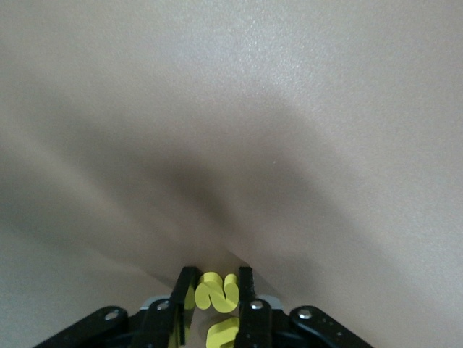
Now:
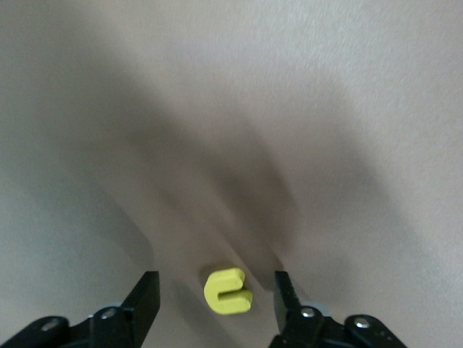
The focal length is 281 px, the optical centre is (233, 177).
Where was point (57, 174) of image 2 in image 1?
[37, 266]
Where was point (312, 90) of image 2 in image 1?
[270, 150]
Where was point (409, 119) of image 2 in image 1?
[356, 160]
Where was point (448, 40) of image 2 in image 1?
[373, 94]
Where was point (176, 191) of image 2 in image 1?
[161, 259]
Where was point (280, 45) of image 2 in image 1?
[233, 116]
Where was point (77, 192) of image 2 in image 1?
[60, 279]
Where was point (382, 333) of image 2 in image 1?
on the gripper
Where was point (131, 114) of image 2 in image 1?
[104, 198]
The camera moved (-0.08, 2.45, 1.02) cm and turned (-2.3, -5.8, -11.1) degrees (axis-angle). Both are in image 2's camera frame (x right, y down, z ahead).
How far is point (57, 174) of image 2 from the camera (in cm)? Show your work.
In image 1: (37, 266)
Lens distortion: small
With the camera's turn undone = (37, 266) rotated by (2.3, 5.8, 11.1) degrees = (67, 215)
Disparity in y = 215 - 174 = 41 px
Pixels from centre = 215 - 177 = 38 px
Depth = (focal length * move down - pixels from centre * move ahead) / disparity = (281 * 2.45 - 38 * 1.02) / 41 = (688.45 - 38.76) / 41 = 649.69 / 41 = 15.8 cm
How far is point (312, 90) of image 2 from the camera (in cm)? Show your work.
In image 1: (270, 150)
Lens distortion: small
With the camera's turn undone = (270, 150) rotated by (2.3, 5.8, 11.1) degrees = (305, 149)
Disparity in y = 149 - 90 = 59 px
Pixels from centre = 149 - 177 = -28 px
Depth = (focal length * move down - pixels from centre * move ahead) / disparity = (281 * 2.45 - (-28) * 1.02) / 59 = (688.45 - (-28.56)) / 59 = 717.01 / 59 = 12.2 cm
